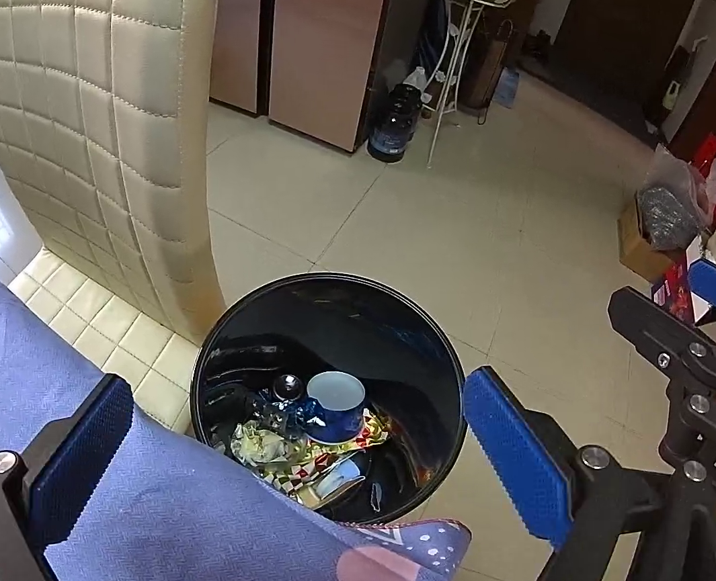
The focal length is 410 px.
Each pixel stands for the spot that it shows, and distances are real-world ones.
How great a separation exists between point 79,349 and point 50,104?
365mm

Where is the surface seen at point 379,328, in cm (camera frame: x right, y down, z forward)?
(2.2, 3.8, 41.6)

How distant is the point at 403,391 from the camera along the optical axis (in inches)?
18.38

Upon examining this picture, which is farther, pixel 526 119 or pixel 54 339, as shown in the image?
pixel 526 119

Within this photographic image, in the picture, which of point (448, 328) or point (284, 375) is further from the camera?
point (448, 328)

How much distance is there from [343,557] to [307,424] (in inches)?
9.98

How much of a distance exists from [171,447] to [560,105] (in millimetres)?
2963

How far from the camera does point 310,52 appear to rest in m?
1.250

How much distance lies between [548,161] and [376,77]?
1.084 metres

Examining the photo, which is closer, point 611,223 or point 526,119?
point 611,223

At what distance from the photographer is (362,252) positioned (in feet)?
4.260

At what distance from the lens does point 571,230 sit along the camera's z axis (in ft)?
5.293

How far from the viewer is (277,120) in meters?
1.538

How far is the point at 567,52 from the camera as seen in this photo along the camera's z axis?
2932 millimetres

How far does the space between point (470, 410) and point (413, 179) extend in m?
1.522

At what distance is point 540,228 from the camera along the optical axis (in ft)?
5.126

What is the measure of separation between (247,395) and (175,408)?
0.421 ft

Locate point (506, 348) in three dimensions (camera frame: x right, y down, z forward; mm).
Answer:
(460, 183, 1212)

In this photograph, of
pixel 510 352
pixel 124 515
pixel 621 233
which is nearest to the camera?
pixel 124 515

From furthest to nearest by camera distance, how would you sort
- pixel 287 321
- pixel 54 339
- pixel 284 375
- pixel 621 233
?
1. pixel 621 233
2. pixel 284 375
3. pixel 287 321
4. pixel 54 339

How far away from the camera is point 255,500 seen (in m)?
0.206

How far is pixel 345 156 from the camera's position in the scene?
1550mm

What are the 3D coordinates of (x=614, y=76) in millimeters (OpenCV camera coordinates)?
(2434, -1838, 2862)
